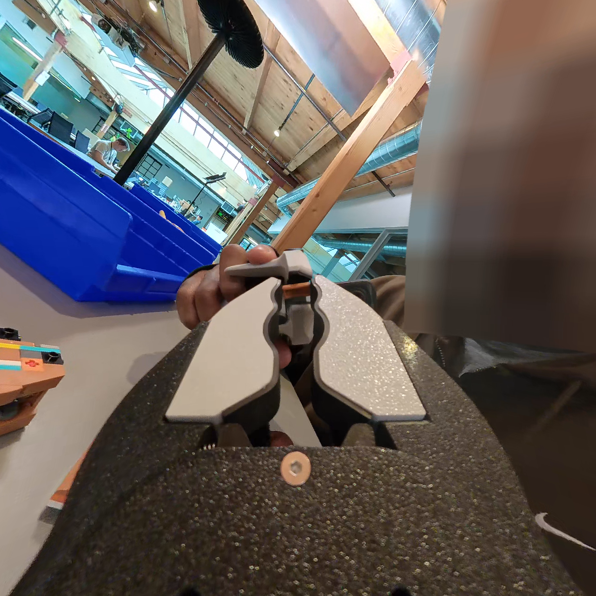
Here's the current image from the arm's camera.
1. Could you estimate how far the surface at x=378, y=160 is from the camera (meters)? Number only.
2.570
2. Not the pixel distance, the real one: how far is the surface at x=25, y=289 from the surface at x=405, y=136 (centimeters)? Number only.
265.3
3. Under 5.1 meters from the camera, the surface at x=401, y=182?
yes
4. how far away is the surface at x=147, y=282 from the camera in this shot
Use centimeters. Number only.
29.4
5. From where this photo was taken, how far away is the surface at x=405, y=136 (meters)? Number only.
2.157
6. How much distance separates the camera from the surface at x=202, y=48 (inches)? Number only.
164.4
